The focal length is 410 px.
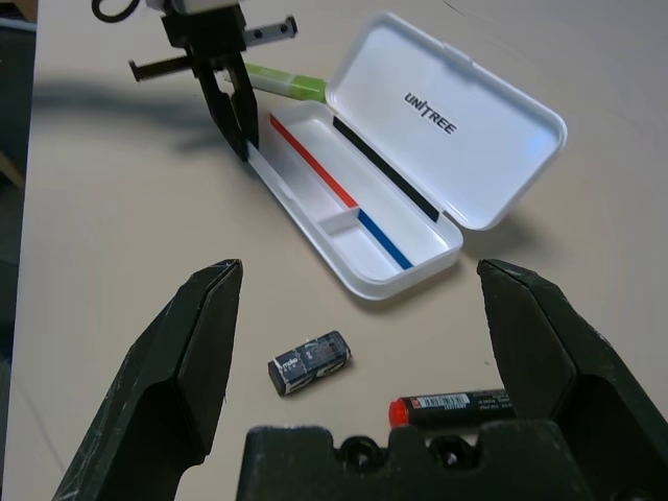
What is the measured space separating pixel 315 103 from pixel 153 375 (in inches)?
14.33

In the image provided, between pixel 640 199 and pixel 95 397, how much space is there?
432 mm

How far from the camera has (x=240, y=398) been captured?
0.205 metres

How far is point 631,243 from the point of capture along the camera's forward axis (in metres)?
0.312

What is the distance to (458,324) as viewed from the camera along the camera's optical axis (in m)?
0.247

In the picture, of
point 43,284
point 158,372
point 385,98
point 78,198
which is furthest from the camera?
point 385,98

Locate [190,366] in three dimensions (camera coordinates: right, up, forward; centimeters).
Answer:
(-2.6, -2.2, 7.9)

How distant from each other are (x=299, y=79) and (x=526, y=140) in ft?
0.764

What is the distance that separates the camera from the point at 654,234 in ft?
1.060

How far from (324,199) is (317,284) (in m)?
0.081

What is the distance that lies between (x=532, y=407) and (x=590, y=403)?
15 millimetres

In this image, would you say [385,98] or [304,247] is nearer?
[304,247]

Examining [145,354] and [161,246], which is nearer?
[145,354]

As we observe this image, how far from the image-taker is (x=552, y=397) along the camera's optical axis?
81 millimetres

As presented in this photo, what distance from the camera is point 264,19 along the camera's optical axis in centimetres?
54.8

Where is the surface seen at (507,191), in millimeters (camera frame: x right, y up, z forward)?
(129, 42, 292)

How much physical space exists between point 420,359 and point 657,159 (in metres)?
0.361

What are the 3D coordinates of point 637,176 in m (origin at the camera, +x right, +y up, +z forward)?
(0.289, 0.069, 0.379)

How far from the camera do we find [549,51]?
1.909 ft

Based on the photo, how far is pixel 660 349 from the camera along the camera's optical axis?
0.248 meters

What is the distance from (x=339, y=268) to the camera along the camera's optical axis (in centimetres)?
25.6

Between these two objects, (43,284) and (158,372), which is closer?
(158,372)

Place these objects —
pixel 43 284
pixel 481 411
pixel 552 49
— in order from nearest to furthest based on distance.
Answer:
pixel 481 411 → pixel 43 284 → pixel 552 49
